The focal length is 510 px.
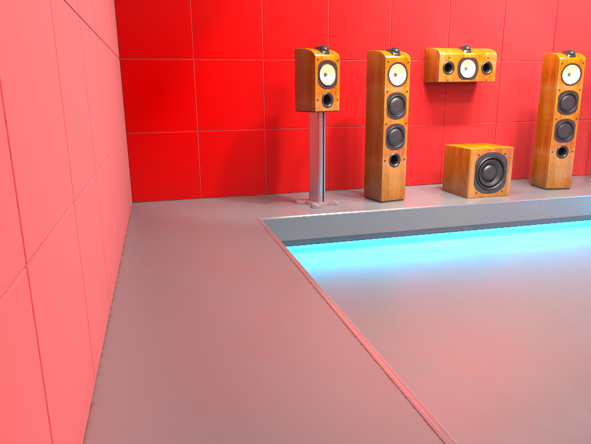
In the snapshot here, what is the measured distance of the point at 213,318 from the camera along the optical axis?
178 centimetres

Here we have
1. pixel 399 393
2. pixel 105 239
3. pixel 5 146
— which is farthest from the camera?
pixel 105 239

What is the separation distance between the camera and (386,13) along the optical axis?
3.89m

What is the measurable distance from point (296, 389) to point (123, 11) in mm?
3011

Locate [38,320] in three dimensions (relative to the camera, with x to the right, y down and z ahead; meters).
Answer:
(-0.42, 0.16, 0.84)

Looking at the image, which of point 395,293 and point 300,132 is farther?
point 300,132

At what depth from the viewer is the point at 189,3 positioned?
139 inches

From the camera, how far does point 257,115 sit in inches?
150

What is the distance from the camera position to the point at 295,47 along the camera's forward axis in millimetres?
3772

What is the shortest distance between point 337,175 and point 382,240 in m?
0.76

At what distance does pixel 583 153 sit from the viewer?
4661 mm

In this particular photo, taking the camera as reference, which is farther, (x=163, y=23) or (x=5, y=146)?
(x=163, y=23)

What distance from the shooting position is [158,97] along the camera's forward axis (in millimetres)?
3608

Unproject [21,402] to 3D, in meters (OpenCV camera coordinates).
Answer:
(-0.38, 0.25, 0.71)

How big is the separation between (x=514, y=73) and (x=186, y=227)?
3063 mm

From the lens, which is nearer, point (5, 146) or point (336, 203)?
point (5, 146)

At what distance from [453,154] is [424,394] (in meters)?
2.50

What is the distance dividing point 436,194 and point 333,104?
3.66 ft

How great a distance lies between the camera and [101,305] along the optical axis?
1.62 metres

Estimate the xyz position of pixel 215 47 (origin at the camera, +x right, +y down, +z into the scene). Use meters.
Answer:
(-0.57, -1.23, 3.63)

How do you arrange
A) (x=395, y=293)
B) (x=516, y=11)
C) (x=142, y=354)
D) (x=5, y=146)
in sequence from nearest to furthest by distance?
(x=5, y=146)
(x=142, y=354)
(x=395, y=293)
(x=516, y=11)

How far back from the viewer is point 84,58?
1665 millimetres

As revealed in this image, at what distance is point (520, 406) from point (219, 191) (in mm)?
2689
